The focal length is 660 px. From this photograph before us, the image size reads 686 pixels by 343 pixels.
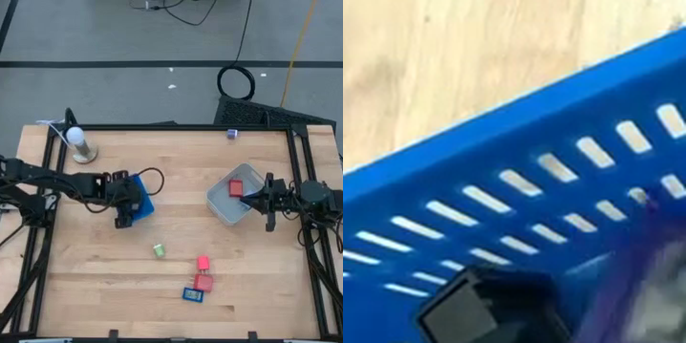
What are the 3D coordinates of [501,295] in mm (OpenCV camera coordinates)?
(-2, 24, 127)

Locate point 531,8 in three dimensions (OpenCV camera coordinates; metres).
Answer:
(0.005, -0.041, 0.173)

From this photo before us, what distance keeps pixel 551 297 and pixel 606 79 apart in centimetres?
6.1

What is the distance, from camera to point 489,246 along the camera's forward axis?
13.9cm

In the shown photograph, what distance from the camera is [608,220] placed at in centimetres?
14.0

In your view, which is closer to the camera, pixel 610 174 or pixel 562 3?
pixel 610 174

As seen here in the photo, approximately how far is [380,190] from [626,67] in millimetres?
44

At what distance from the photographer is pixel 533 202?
0.125 m

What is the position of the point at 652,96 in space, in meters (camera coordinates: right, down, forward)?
(0.021, -0.012, 0.100)

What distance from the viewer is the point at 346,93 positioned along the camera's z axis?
0.632 ft

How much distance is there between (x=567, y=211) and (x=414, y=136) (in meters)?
0.064

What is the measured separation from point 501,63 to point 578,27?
0.071 ft

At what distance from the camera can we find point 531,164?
0.365 feet

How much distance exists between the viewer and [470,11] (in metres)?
0.181

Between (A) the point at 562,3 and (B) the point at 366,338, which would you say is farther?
(A) the point at 562,3

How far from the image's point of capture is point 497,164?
0.360ft

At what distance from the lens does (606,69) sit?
3.82 inches

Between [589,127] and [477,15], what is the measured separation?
8.5 centimetres

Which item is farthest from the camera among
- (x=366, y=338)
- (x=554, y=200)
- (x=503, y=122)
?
(x=366, y=338)

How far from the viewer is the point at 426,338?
0.409ft

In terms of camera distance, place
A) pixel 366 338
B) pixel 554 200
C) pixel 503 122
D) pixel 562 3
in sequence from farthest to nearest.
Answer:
pixel 562 3
pixel 366 338
pixel 554 200
pixel 503 122

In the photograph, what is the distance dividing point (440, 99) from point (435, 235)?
58 millimetres
